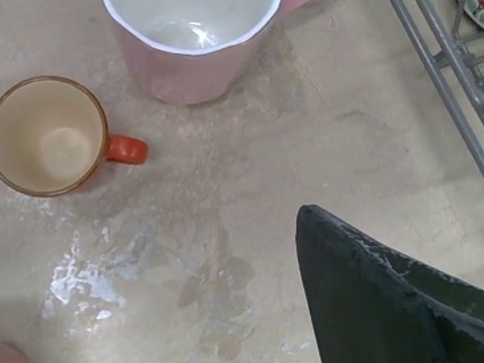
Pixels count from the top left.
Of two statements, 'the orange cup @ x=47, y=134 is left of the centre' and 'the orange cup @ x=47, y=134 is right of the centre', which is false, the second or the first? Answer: The second
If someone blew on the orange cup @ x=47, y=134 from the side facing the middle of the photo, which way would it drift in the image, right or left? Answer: Left
